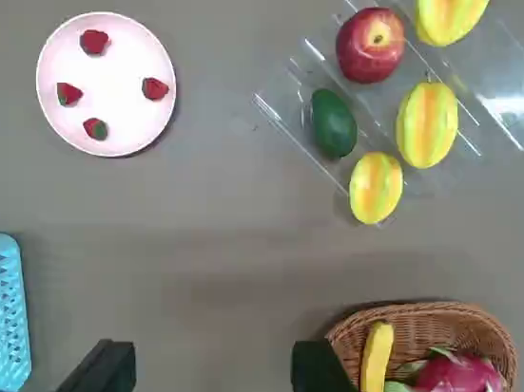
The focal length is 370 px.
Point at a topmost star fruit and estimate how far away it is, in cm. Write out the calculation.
Location: (450, 17)
Edge pixels: (415, 23), (476, 23)
Size in pixels = 476 - 415 = 61 px
Real size ~ 5.8 cm
Depth = focal length * real size / size in pixels = 370 * 5.8 / 61 = 35.2 cm
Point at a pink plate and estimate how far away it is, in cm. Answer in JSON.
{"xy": [123, 117], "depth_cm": 55.0}
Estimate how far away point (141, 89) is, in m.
0.543
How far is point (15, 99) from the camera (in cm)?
54.4
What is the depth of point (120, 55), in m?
0.532
